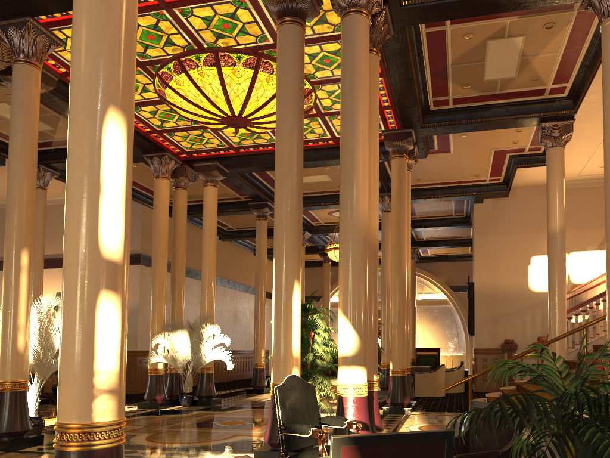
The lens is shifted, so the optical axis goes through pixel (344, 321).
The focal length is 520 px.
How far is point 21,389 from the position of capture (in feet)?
23.2

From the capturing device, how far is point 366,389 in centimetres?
608

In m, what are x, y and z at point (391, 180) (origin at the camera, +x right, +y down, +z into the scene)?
(0.93, -2.98, 10.96)

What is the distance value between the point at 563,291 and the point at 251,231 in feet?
45.2

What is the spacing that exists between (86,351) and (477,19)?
7.50 metres

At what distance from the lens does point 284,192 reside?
6.27m

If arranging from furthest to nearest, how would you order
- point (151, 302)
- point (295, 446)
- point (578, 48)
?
point (151, 302) > point (578, 48) > point (295, 446)

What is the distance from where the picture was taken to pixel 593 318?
1228cm

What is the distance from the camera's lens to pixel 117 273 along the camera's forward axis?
294 cm

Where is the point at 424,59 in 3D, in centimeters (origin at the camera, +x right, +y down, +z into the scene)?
(126, -441, 873)

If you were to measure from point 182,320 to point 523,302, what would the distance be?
9976 millimetres

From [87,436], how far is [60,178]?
44.4 feet

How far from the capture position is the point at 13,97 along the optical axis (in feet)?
23.7

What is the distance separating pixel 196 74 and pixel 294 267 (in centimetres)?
462

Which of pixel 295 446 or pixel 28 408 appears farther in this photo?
pixel 28 408

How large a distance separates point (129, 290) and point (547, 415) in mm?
15905

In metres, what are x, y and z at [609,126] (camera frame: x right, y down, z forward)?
(3.20, -2.40, 6.36)

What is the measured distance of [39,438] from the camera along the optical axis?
23.8 feet

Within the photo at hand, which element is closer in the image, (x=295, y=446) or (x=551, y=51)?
(x=295, y=446)

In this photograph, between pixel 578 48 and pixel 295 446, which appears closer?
pixel 295 446

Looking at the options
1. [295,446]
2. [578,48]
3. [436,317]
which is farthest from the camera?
[436,317]

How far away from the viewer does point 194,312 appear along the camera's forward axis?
63.8 ft

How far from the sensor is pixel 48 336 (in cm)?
759
